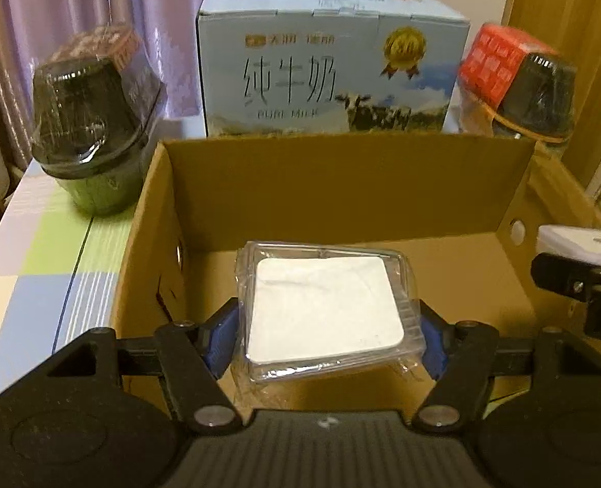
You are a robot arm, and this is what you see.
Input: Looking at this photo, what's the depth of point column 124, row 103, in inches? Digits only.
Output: 12.8
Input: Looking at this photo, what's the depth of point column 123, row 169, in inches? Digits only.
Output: 13.8
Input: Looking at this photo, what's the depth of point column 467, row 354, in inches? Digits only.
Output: 3.3
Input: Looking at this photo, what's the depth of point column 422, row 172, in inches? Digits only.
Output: 12.5
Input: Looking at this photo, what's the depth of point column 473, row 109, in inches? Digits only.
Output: 18.2
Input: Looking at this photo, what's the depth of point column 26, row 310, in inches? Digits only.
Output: 12.2
